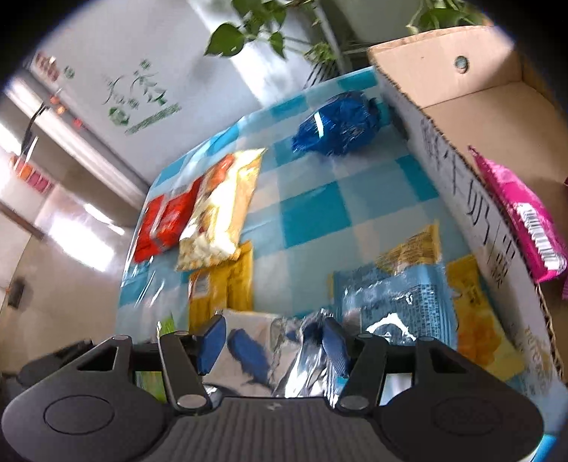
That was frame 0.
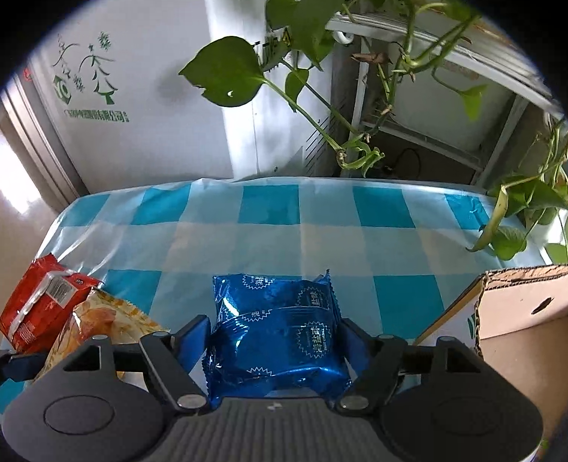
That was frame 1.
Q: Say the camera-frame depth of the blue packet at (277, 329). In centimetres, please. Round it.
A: 12 cm
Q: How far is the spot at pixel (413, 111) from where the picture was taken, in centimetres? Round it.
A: 41 cm
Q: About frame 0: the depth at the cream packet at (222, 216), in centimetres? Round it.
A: 22 cm
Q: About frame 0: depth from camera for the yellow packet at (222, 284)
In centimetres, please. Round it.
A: 22 cm
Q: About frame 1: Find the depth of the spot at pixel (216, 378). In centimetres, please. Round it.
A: 11 cm
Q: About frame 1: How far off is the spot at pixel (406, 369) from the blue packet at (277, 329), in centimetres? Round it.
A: 6 cm
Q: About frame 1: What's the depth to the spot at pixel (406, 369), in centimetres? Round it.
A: 8 cm
